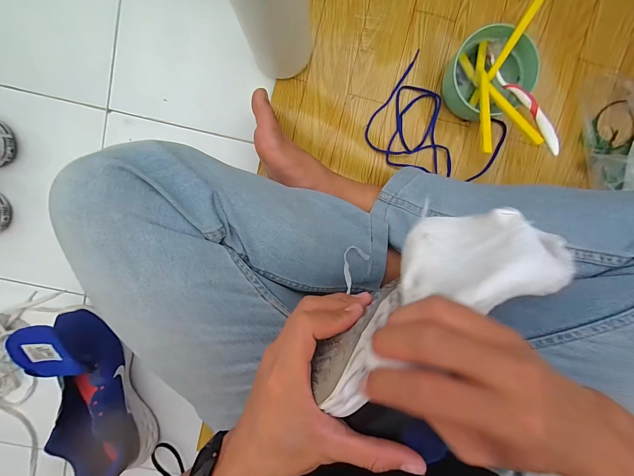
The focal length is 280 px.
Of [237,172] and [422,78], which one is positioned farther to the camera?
[422,78]

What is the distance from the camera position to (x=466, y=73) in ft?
1.332

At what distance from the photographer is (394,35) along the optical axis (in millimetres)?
416

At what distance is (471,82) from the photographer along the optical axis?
407 mm

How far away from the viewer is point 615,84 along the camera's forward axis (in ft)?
1.380

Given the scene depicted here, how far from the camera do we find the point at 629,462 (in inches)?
6.22

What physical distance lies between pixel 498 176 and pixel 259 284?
1.309 feet

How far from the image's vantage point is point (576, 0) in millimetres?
410

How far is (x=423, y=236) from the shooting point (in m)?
0.239

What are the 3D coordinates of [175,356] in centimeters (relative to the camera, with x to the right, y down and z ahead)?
(-13.5, 11.3, 27.1)

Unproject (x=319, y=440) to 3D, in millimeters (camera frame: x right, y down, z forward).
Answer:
(1, 131, 184)

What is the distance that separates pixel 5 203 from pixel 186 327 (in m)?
0.421

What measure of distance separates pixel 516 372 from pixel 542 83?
1.567 feet

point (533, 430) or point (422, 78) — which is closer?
point (533, 430)

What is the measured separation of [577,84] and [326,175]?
403 millimetres

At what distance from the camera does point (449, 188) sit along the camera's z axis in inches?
13.71

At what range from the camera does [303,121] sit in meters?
0.423

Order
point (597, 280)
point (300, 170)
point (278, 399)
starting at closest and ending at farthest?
1. point (278, 399)
2. point (597, 280)
3. point (300, 170)

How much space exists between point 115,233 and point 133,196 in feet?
0.106

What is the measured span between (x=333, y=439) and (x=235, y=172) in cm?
25.7

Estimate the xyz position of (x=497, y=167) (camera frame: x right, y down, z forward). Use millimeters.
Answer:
(281, -110, 442)

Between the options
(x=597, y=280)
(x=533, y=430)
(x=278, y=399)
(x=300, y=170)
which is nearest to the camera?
(x=533, y=430)

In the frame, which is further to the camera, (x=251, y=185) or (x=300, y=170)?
(x=300, y=170)
